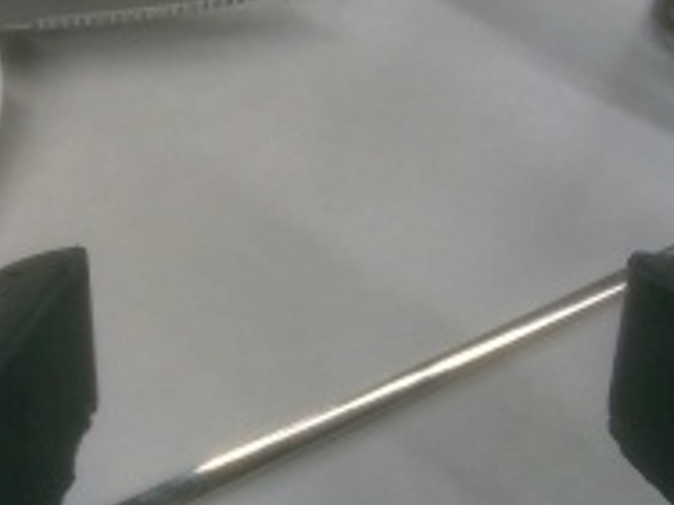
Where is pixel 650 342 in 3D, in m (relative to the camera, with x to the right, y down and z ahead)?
(0.036, 0.010, 0.091)

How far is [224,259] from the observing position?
177 millimetres

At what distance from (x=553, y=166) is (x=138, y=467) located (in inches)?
4.50

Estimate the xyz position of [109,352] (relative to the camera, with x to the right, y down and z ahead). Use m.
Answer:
(-0.051, 0.022, 0.170)

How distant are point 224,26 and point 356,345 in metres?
0.09

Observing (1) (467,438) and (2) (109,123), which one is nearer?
(1) (467,438)

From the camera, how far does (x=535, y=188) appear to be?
0.596ft

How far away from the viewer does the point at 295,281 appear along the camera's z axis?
175mm

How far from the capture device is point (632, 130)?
7.33 inches

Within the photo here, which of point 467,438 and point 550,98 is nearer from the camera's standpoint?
point 467,438

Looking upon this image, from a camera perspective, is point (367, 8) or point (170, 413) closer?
point (170, 413)

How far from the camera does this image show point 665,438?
0.294ft

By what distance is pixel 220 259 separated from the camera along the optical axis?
17.7 cm

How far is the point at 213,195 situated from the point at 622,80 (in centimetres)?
10.2

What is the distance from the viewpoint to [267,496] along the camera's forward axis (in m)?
0.16

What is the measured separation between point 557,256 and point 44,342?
12.4 centimetres

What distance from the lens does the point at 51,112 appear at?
0.635 ft

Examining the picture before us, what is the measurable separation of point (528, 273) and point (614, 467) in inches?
1.69

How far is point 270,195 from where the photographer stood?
18.3 centimetres

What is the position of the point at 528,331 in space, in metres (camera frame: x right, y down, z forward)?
(0.040, 0.017, 0.169)

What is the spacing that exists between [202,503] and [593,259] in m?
0.10
